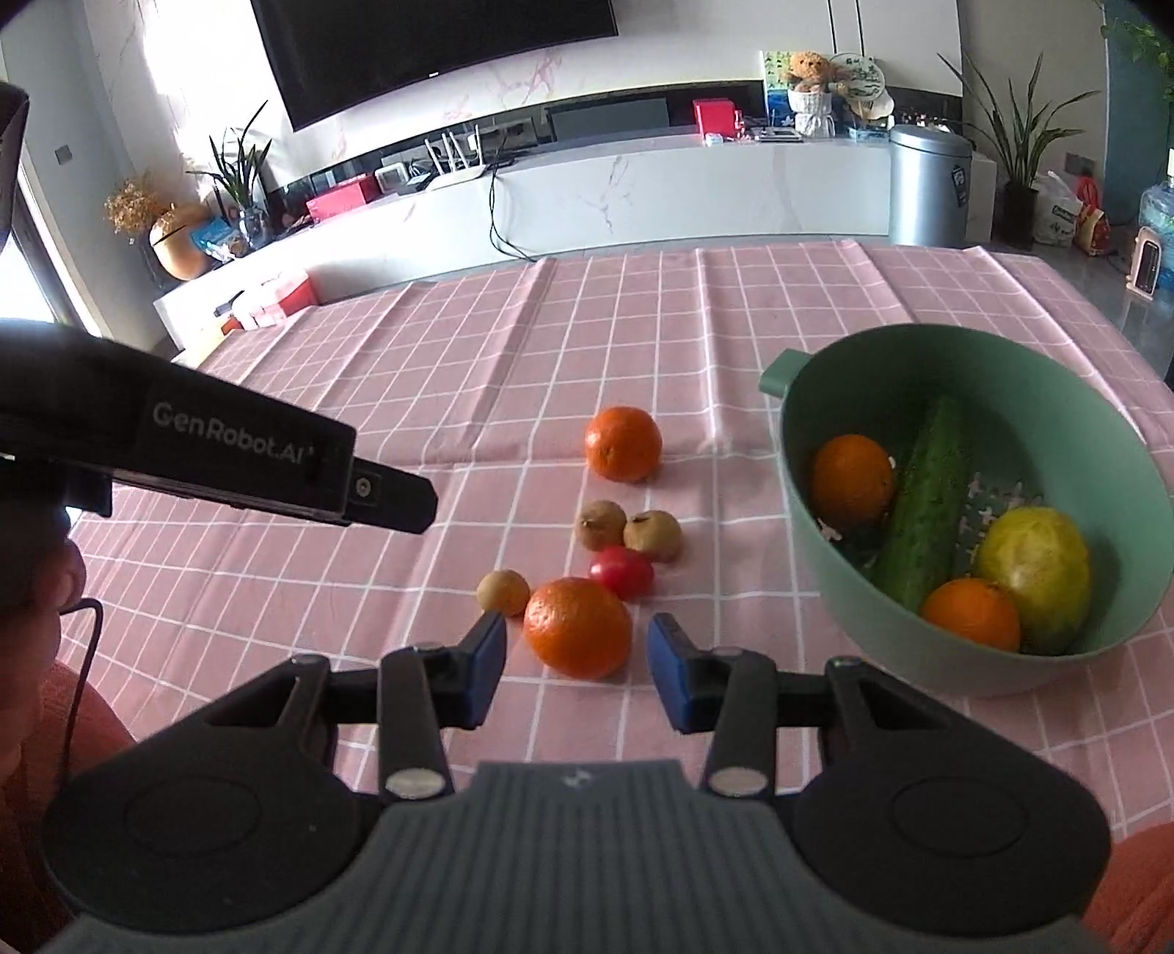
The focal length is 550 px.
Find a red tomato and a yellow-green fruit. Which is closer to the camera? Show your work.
Red tomato: pixel (623, 572), depth ≈ 24.9 cm
Yellow-green fruit: pixel (1034, 569), depth ≈ 16.1 cm
Compare the depths: 16.1 < 24.9
Closer to the camera: yellow-green fruit
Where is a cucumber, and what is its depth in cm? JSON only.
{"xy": [920, 507], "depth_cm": 21.1}
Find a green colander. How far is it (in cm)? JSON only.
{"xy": [975, 365], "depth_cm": 23.6}
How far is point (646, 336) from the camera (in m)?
0.43
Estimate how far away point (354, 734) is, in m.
0.23
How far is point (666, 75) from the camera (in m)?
1.38
